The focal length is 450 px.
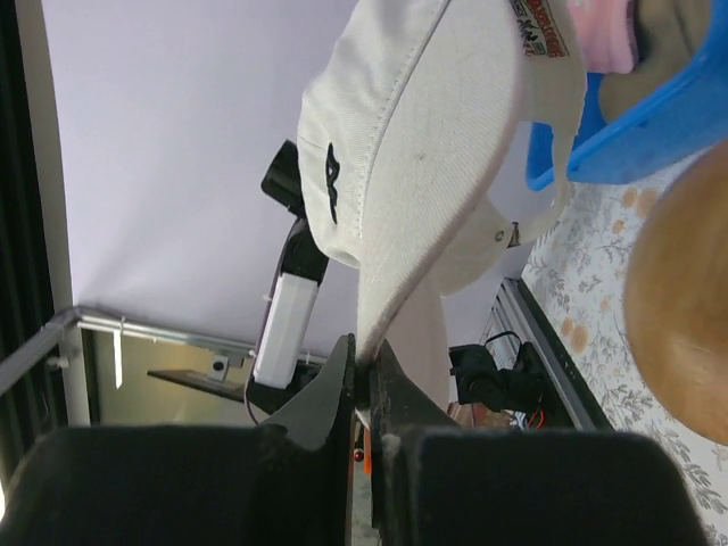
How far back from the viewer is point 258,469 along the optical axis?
0.105 ft

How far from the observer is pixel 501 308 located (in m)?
0.927

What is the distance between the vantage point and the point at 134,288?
99.0cm

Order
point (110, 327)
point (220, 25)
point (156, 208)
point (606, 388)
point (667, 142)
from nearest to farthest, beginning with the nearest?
1. point (667, 142)
2. point (606, 388)
3. point (220, 25)
4. point (156, 208)
5. point (110, 327)

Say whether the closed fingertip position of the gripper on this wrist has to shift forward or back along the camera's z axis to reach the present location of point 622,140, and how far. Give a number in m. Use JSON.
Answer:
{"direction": "forward", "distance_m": 0.290}

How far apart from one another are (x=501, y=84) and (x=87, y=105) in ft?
3.129

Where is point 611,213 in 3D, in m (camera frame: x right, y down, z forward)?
(0.338, -0.090, 0.613)

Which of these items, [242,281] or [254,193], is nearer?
[254,193]

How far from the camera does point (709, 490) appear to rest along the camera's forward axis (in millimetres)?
387

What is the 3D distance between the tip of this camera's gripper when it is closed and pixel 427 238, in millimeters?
55

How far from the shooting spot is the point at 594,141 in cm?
44.9

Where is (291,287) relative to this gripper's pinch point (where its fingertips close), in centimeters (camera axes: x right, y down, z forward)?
(-9.9, -0.7, 43.5)

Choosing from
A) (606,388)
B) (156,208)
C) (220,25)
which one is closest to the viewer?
(606,388)

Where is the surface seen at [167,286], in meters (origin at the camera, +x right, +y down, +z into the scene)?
(-0.443, 0.017, 0.982)

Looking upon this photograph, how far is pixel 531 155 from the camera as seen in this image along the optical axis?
60.4cm

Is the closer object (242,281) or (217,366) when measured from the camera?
(242,281)

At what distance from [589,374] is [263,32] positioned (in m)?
0.737

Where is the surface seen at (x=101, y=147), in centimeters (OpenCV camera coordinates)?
(-51.6, -25.4, 85.4)

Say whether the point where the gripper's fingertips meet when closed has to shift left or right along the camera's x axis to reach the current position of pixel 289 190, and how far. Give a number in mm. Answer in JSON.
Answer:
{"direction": "left", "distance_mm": 96}

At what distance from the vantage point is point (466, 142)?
100 mm

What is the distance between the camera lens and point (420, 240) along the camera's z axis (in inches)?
4.19

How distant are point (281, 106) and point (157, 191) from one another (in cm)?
31.1

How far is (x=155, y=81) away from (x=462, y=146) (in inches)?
34.00

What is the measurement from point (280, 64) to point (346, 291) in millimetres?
462

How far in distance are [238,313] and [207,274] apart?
111 millimetres

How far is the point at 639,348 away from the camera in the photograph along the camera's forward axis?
185mm
